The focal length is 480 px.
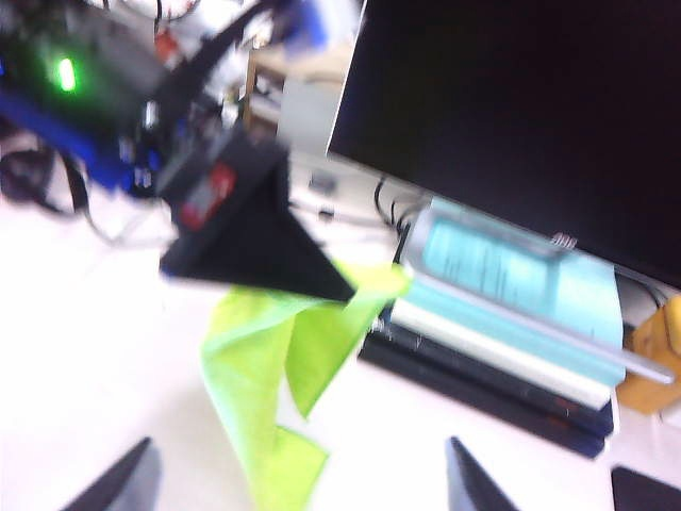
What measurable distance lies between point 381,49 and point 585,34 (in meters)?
0.164

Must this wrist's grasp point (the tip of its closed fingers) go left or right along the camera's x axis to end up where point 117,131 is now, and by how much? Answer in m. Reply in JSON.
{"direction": "left", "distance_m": 0.077}

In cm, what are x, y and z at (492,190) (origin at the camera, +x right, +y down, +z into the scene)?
(14.7, -6.4, 48.9)

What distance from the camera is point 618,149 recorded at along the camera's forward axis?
426 millimetres

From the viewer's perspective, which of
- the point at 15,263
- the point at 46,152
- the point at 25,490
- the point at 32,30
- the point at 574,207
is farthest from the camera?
the point at 46,152

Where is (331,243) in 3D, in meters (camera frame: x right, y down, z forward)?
(-0.022, -0.015, 0.687)

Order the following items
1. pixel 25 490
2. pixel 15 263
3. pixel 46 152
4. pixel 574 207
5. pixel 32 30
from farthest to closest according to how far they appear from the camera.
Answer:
1. pixel 46 152
2. pixel 15 263
3. pixel 574 207
4. pixel 25 490
5. pixel 32 30

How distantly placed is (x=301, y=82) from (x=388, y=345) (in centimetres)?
37.3

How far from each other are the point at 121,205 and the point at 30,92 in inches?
19.52

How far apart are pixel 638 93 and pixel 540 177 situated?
0.345ft

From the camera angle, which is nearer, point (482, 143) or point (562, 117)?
point (562, 117)

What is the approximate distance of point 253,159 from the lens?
15.9cm

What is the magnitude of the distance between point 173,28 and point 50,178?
313 millimetres

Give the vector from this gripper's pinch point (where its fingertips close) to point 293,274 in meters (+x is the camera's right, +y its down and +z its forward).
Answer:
(-0.013, -0.029, 0.106)

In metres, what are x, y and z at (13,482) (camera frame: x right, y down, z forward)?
(-0.274, 0.188, 0.395)

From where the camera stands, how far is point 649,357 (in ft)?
1.865

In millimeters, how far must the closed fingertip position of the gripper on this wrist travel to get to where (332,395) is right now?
444

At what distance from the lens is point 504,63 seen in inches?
16.10

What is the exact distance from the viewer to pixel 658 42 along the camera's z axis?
36.6 centimetres

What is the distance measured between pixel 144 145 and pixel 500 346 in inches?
17.84

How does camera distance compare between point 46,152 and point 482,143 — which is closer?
point 482,143

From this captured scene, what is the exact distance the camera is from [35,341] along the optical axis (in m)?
0.484

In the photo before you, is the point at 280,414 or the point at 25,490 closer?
the point at 25,490

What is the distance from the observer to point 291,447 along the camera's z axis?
460 millimetres

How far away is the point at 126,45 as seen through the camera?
0.183 metres

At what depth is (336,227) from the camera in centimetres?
71.3

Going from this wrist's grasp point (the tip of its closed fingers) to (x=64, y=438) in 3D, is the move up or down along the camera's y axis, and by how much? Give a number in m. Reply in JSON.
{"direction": "down", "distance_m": 0.126}
